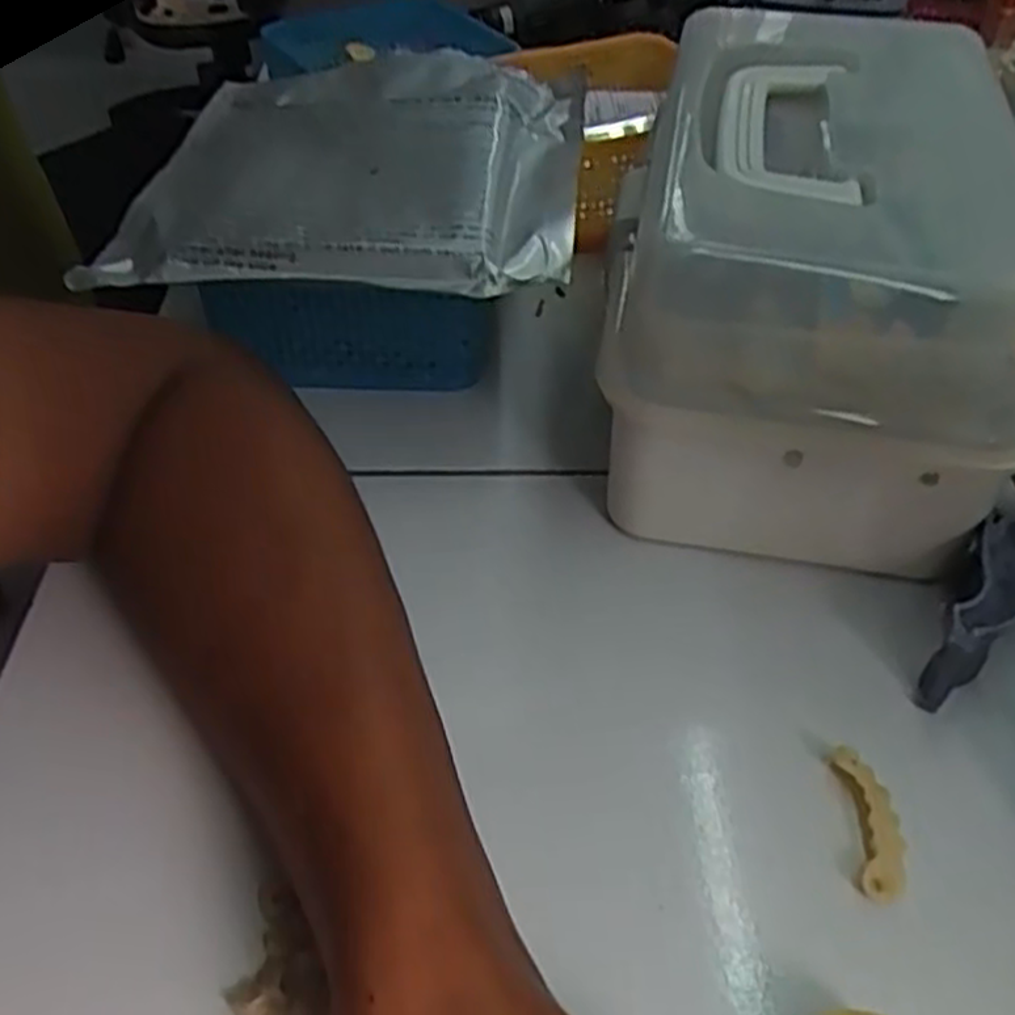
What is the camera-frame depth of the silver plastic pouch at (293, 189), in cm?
43.7
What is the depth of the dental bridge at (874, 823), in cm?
30.5
